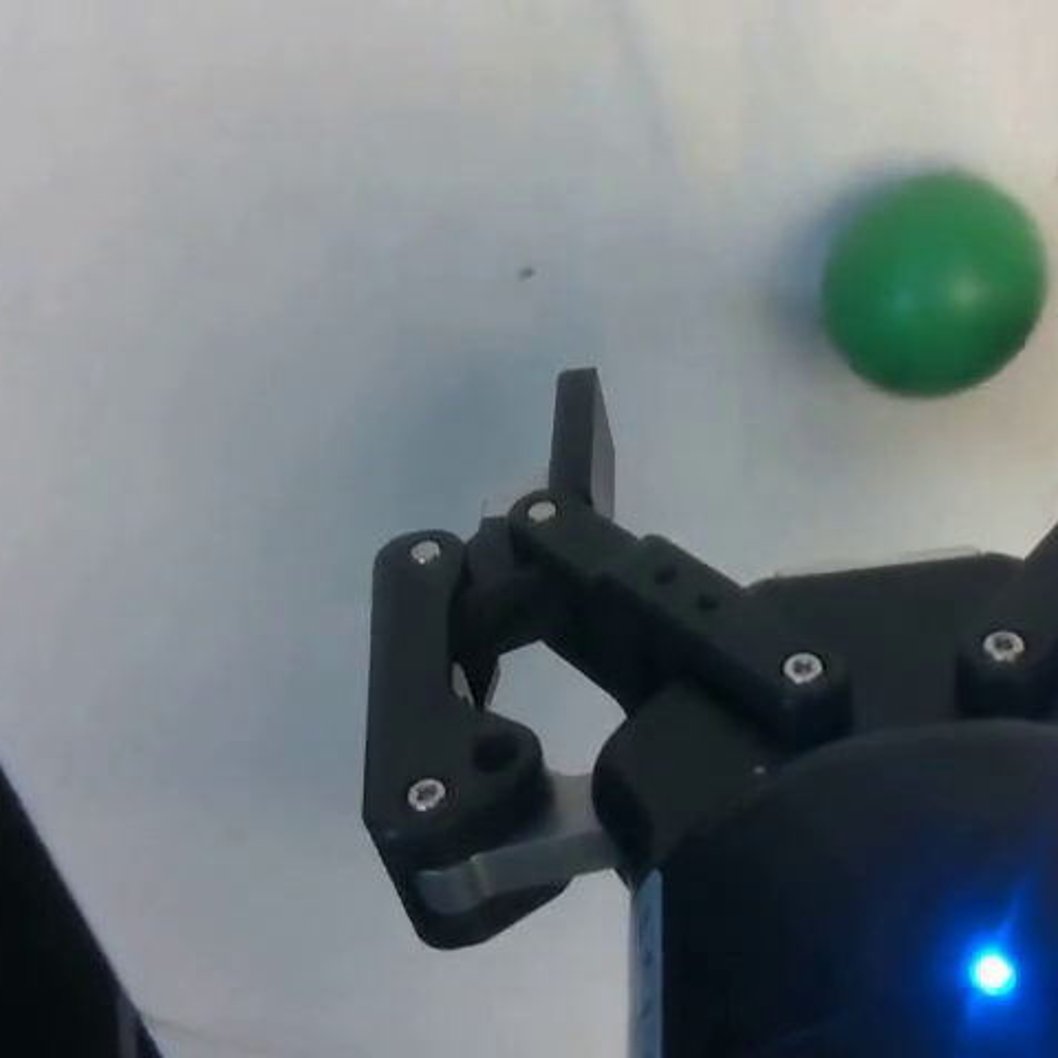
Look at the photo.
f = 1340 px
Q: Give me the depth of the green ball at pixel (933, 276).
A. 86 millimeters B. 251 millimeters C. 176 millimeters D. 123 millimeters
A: B.
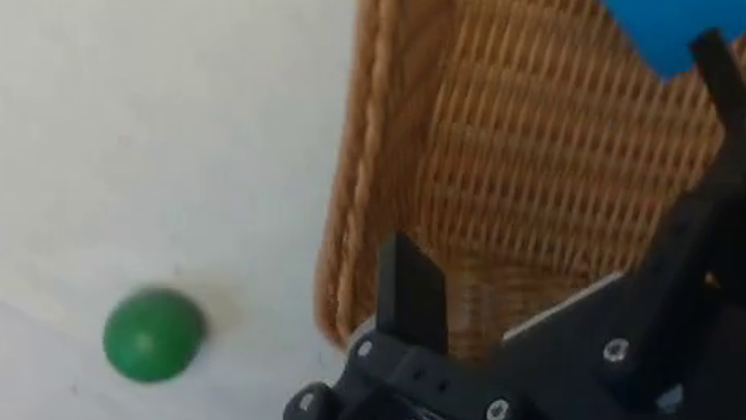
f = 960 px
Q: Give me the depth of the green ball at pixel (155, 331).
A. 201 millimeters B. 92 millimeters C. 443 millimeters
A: C.
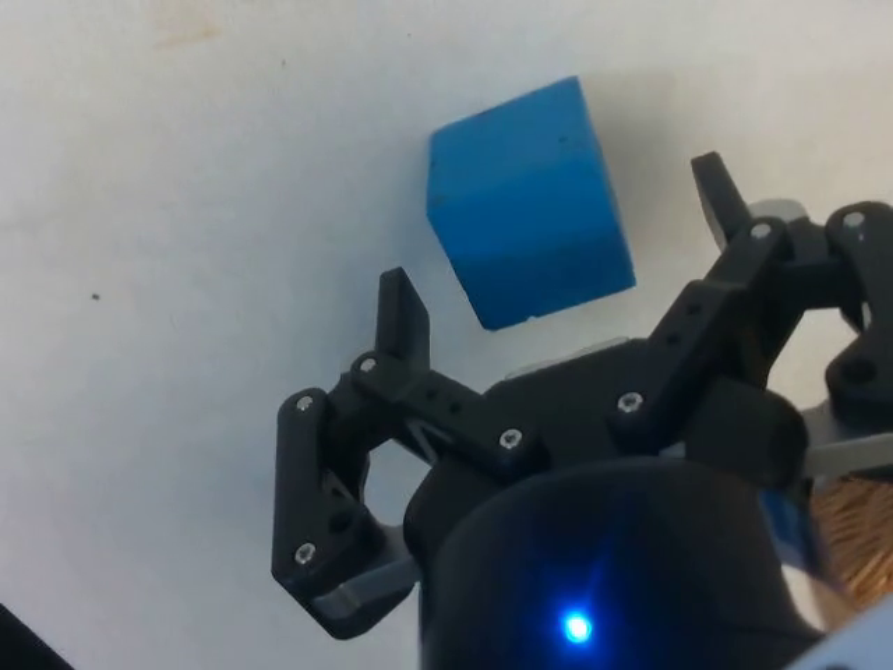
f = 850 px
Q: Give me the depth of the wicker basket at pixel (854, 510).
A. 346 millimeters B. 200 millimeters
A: A.
